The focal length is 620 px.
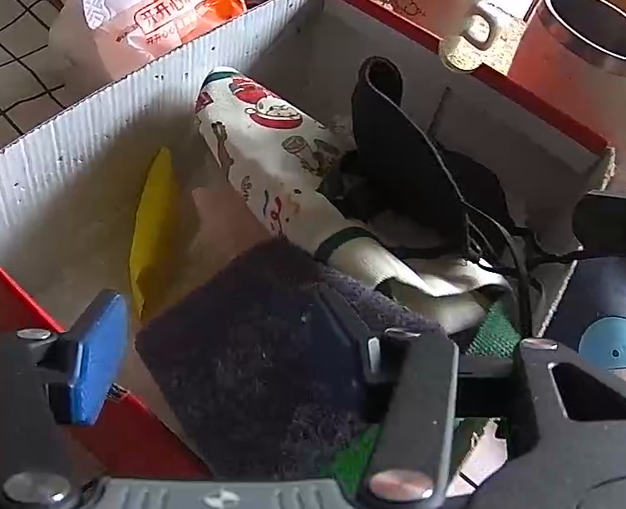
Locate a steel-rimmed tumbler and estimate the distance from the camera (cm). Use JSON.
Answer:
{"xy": [593, 67], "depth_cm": 33.3}

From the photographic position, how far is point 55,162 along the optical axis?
0.831ft

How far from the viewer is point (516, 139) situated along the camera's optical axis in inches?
13.42

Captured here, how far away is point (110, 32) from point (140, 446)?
24.7 cm

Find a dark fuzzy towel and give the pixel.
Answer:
(260, 350)

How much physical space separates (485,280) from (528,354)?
149mm

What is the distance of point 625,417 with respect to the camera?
7.7 cm

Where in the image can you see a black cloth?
[410, 167]

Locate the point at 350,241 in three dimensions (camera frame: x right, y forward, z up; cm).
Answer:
(1.3, 20.9, 0.4)

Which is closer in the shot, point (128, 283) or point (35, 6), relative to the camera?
point (128, 283)

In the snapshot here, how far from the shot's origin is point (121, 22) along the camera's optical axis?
338mm

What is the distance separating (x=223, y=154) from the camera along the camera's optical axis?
0.25 meters

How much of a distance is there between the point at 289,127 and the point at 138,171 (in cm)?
9.3

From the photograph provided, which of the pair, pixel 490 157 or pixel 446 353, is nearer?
pixel 446 353

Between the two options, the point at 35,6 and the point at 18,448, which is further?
the point at 35,6

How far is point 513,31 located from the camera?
55.2cm

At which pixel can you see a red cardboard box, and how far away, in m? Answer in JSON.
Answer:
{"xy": [27, 167], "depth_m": 0.240}

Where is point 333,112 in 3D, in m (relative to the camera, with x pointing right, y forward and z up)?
(0.015, 0.416, 0.095)

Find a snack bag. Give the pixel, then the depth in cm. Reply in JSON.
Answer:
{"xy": [160, 9], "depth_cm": 35.1}

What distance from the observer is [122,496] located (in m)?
0.06

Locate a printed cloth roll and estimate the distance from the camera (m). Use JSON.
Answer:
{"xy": [268, 142], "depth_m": 0.251}

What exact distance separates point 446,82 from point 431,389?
0.963ft

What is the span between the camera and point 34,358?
8.8 centimetres
